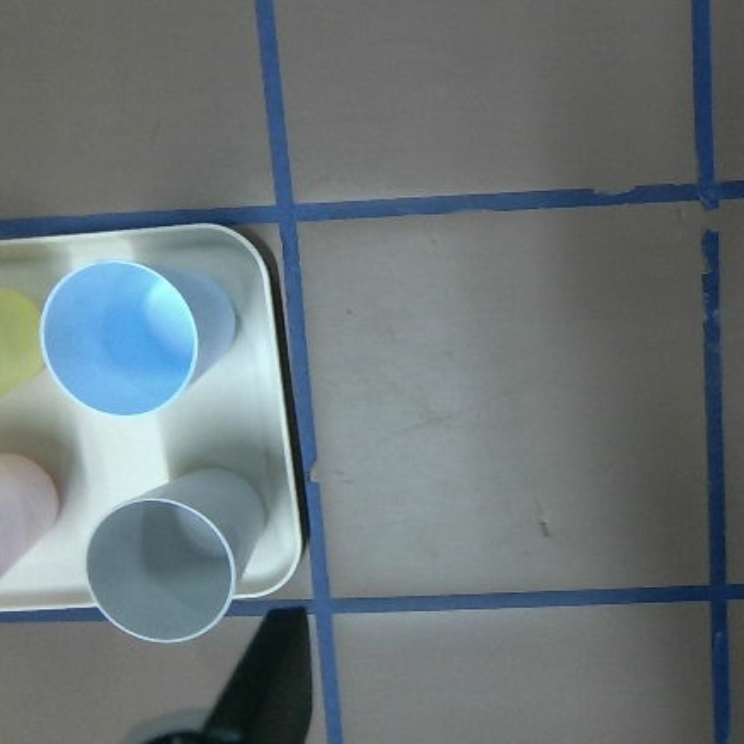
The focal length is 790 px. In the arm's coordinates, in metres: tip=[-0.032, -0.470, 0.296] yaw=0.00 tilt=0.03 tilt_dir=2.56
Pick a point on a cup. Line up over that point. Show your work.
Cup: at (133, 331)
Spot straight below the gripper: (523, 386)
Gap right in the image ~ -0.222 m
Gap up in the image ~ 0.039 m
Image right, in the arm's axes = (cos(yaw), sin(yaw)) = (cos(0.00), sin(0.00)) = (1.000, 0.000)
Image up, in the arm's axes = (-sin(yaw), cos(yaw)) = (0.000, 1.000)
Move = gap right * image right + gap up * image up = -0.222 * (1.000, 0.000) + 0.039 * (0.000, 1.000) = (-0.222, 0.039) m
Target = tip + move = (-0.032, -0.470) + (-0.222, 0.039) = (-0.254, -0.431) m
Length of the move = sqrt((-0.222)**2 + 0.039**2) = 0.225 m
Lined up to begin with (within 0.02 m)? 0.225 >= 0.02, so no
